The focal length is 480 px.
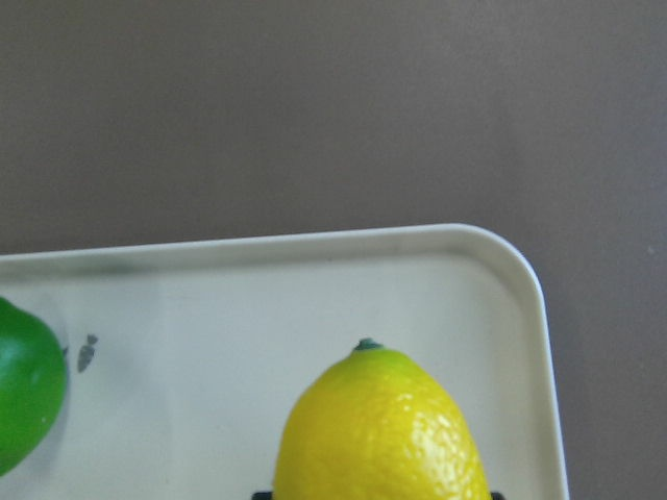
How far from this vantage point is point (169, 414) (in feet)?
0.69

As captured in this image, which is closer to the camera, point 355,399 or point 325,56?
point 355,399

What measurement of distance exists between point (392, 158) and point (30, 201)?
177 millimetres

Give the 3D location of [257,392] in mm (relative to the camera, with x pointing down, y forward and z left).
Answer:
(62, 209, 33)

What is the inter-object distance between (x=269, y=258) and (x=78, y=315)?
9.3 cm

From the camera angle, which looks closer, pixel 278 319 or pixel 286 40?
pixel 278 319

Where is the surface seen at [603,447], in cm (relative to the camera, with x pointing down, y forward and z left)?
(7.9, 19.2, -10.7)

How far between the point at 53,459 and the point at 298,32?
22.6 centimetres

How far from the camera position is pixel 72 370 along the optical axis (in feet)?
0.72

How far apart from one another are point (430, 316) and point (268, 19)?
0.16 metres

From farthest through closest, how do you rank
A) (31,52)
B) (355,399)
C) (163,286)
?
(31,52)
(163,286)
(355,399)

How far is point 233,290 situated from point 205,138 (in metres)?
0.07

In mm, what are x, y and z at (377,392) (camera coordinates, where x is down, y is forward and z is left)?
(37, 123, -11)

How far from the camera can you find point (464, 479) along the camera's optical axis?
11.2 cm

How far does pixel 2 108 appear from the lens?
24.5 centimetres

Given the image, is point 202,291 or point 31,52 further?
point 31,52

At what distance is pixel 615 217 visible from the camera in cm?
20.5

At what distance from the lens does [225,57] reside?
0.23m

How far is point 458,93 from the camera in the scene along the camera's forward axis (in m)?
0.22

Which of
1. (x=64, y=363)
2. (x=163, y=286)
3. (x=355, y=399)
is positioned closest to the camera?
(x=355, y=399)

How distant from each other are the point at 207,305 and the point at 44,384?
0.07 m

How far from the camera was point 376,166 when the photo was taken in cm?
21.9

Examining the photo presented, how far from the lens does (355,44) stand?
0.23 metres
